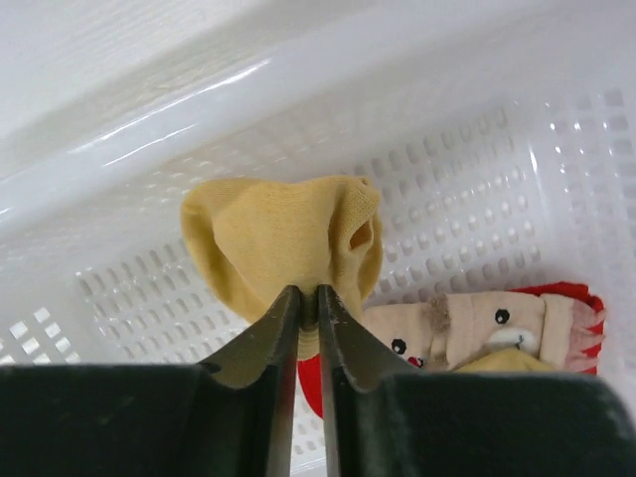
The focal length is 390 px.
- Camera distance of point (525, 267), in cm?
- 22.0 centimetres.
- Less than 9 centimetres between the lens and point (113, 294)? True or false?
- False.
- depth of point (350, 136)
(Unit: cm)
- 19.8 centimetres.
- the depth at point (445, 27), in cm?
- 18.4 centimetres.
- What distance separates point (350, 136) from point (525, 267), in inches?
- 4.9 inches.
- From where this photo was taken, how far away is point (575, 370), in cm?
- 21.2 centimetres.
